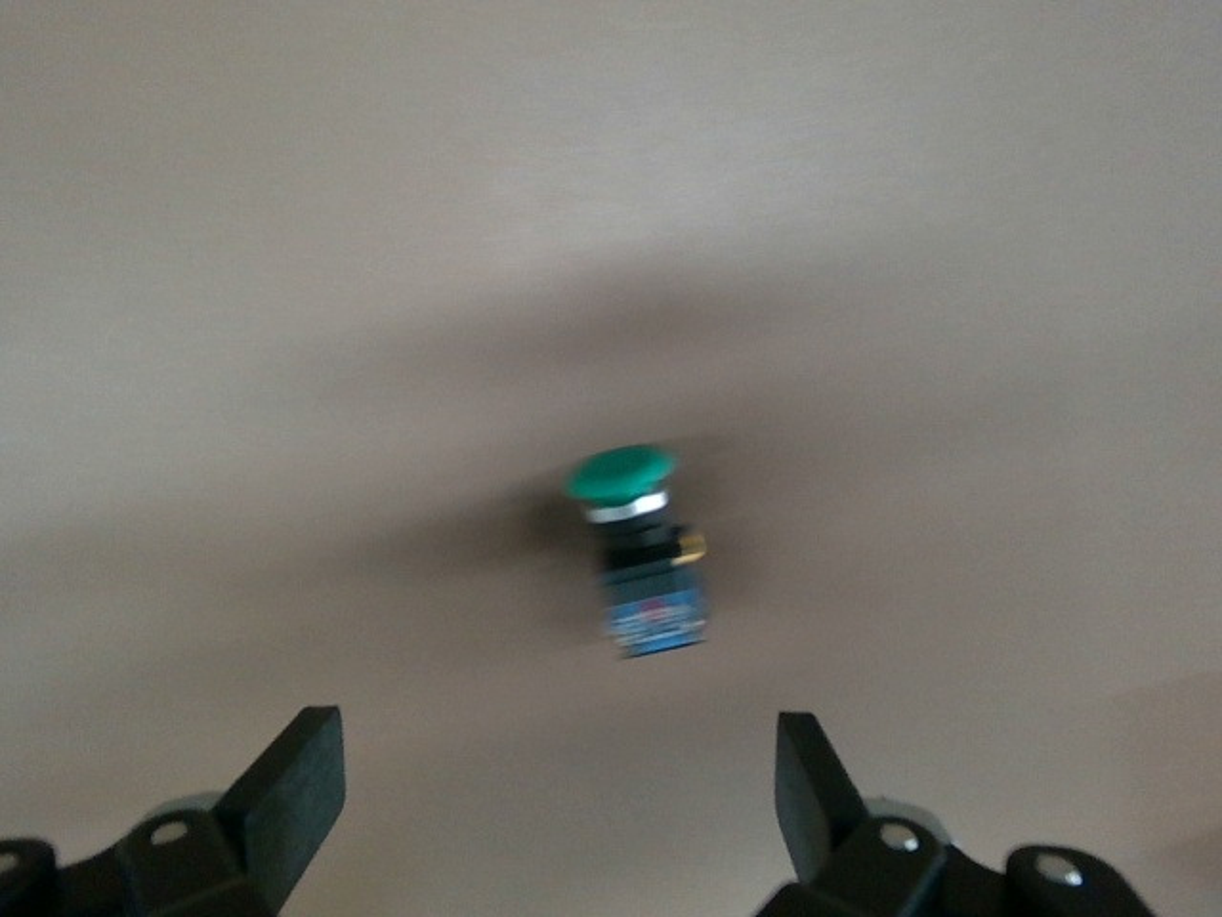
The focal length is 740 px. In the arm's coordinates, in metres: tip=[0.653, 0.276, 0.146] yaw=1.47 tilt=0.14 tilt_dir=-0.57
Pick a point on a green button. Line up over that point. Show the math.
Green button: at (613, 478)
Spot straight below the gripper: (605, 534)
Offset right in the image ≈ 0.005 m
Offset up in the image ≈ 0.025 m
Image right, in the arm's axes = (cos(yaw), sin(yaw)) = (cos(1.47), sin(1.47)) = (0.101, 0.995)
Image up, in the arm's axes = (-sin(yaw), cos(yaw)) = (-0.995, 0.101)
Move = offset right · image right + offset up · image up = 0.005 · (0.101, 0.995) + 0.025 · (-0.995, 0.101) = (-0.024, 0.008) m
Goal = tip + move = (0.653, 0.276) + (-0.024, 0.008) = (0.629, 0.284) m
Distance to move = √((-0.024)² + 0.008²) = 0.025 m
Lined up to begin with (within 0.02 m)? 0.025 ≥ 0.02, so no
